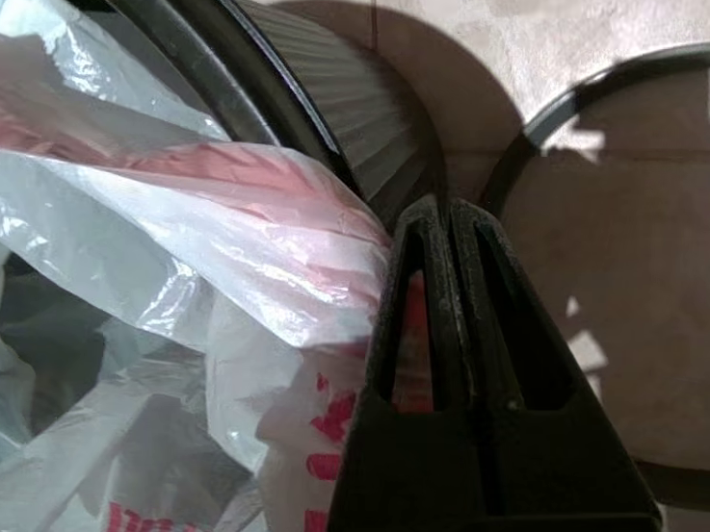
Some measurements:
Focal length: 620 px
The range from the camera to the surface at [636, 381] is 14.2 inches.
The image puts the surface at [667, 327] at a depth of 13.6 inches.
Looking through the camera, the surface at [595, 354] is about 14.4 inches away.
